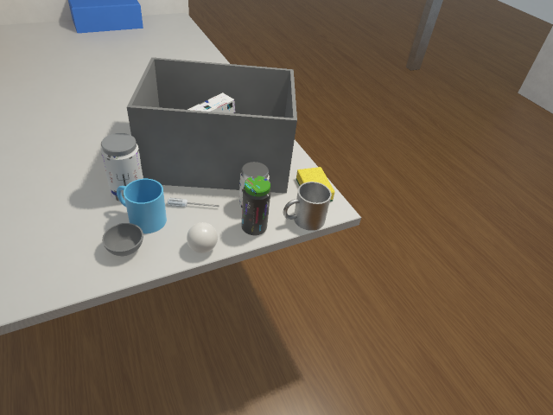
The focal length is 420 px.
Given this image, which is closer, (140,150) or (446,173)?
(140,150)

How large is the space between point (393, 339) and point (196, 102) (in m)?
1.10

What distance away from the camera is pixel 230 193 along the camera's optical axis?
1.09 metres

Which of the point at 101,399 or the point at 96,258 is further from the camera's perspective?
the point at 101,399

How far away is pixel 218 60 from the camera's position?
165.5cm

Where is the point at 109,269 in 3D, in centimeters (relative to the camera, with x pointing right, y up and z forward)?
(-34.8, -12.9, 88.4)

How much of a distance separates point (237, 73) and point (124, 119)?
39.4 cm

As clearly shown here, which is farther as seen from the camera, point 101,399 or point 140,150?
point 101,399

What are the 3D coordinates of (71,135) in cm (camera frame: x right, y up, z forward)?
(-58.6, 20.6, 121.1)

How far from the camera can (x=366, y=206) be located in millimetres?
2116

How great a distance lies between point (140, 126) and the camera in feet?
3.19

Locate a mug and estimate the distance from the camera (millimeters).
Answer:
(144,212), 920 millimeters

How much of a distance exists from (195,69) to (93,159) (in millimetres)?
366

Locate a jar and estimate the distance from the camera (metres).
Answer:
[120,161], 0.943 metres

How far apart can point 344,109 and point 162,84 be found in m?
1.83

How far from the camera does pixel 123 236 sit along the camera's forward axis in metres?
0.94

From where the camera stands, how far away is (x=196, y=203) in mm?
1036

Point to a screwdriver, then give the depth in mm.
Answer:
[184,202], 1028 mm

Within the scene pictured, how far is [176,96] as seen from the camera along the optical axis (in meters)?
1.20

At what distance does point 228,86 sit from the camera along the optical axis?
1.18 m

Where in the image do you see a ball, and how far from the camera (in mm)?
(202, 238), 893 mm
